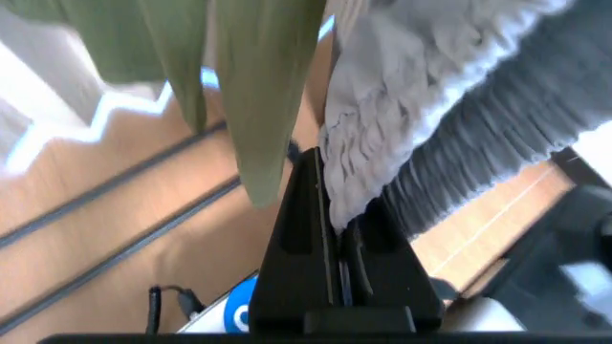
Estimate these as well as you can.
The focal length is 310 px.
please estimate depth for the point at (126, 250)
Give it in centimetres.
68.0 cm
Could you estimate how far the point at (457, 257) is from the camera in centimetres?
80.2 cm
Between the point at (442, 247) and the point at (128, 313), which is further from where the shot was taken?
the point at (442, 247)
Need depth of the point at (163, 263) from the camera. Give it in centimetres.
68.6 cm
What is the Euclidean distance between the point at (442, 247) and the point at (249, 227) in centimetres?
49.9 cm
Camera distance of the point at (249, 227) in centimetres?
75.3 cm
How far away does the point at (31, 53) sit from the point where this was shot in centimetres?
56.4 cm
